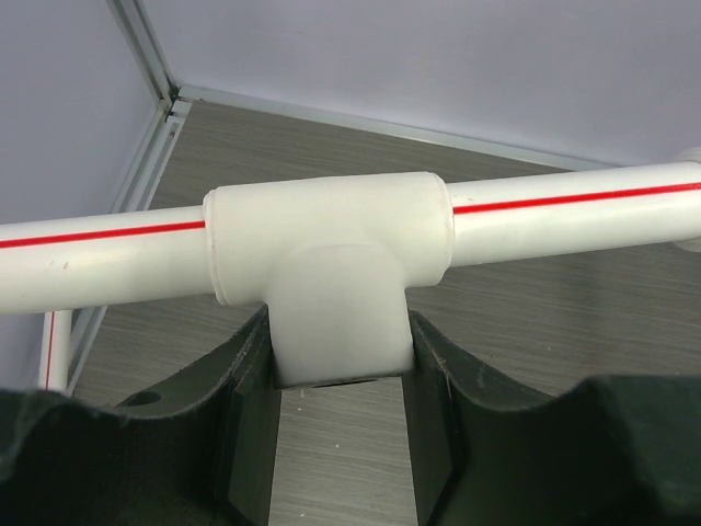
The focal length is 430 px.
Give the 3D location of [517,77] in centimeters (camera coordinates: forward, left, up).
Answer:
(52.8, -20.5, 23.3)

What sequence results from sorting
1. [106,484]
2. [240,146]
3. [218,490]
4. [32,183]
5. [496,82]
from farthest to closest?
[240,146] > [496,82] > [32,183] > [218,490] > [106,484]

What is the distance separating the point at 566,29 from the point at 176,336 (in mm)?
551

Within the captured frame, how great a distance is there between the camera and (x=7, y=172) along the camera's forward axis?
40.7 cm

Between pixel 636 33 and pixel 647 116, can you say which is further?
pixel 647 116

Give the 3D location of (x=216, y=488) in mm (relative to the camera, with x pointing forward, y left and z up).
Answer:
(70, 22, -37)

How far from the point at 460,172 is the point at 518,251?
507mm

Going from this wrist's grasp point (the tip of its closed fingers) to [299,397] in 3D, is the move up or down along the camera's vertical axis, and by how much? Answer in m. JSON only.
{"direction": "down", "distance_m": 0.128}

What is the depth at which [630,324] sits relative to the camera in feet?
1.753

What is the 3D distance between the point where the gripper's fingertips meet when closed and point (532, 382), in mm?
426

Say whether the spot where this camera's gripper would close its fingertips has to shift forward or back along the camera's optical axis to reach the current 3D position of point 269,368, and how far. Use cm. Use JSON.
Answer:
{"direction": "back", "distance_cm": 3.5}

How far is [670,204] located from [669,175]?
10 millimetres

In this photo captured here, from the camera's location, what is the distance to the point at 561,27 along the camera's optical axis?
18.14 inches

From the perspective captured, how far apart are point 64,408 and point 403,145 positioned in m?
0.624

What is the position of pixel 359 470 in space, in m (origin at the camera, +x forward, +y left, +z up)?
(0.450, -0.009, -0.216)

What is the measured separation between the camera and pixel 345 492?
17.38 inches

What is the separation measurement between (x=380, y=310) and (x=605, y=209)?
7.6 cm

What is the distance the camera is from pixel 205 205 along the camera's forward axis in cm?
12.1

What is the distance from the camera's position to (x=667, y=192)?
13.1cm

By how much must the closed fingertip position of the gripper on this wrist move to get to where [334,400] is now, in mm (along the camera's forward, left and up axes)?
(327, 15, -132)

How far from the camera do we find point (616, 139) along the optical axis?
59.1cm

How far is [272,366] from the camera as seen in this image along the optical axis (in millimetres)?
116

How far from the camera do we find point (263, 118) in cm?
62.6

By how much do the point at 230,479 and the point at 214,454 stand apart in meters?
0.011

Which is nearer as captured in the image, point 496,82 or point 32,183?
point 32,183

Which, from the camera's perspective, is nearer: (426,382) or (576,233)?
(426,382)

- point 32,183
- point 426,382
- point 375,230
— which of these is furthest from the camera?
point 32,183
